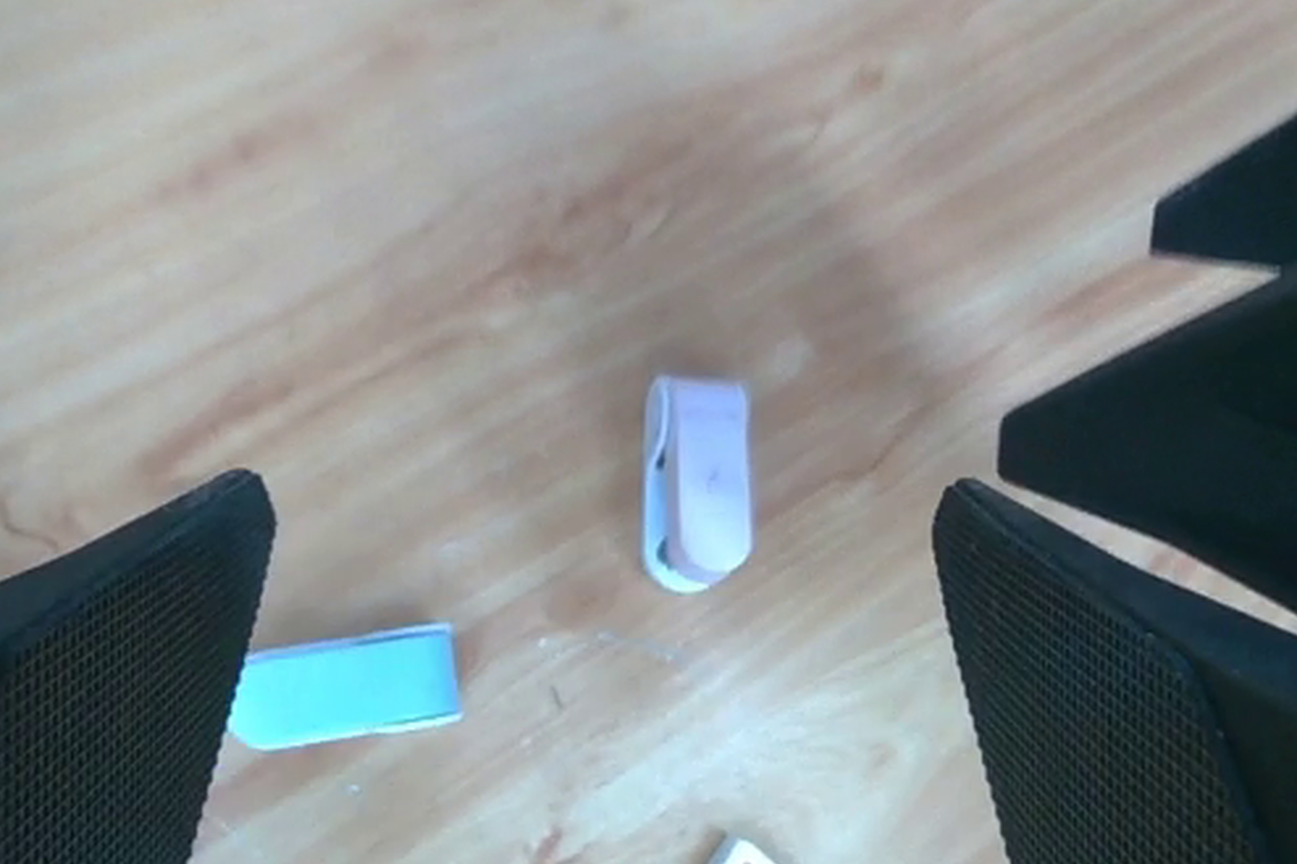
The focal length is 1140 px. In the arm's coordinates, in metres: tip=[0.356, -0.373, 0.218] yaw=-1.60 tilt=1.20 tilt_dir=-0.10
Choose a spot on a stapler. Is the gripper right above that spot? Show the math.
Stapler: pixel (697, 479)
Going straight down, the gripper lands at: (477, 626)
Error right in the image: about 0.059 m
Error up in the image: about 0.041 m
Image right, in the arm's axes = (cos(yaw), sin(yaw)) = (cos(-1.60), sin(-1.60)) = (-0.029, -1.000)
Image up, in the arm's axes = (-sin(yaw), cos(yaw)) = (1.000, -0.029)
Move = error right * image right + error up * image up = 0.059 * (-0.029, -1.000) + 0.041 * (1.000, -0.029) = (0.039, -0.060) m
Goal = tip + move = (0.356, -0.373) + (0.039, -0.060) = (0.395, -0.433) m
Distance to move = sqrt(0.039^2 + (-0.060)^2) = 0.072 m
Lined up (within 0.02 m)? 0.072 >= 0.02, so no
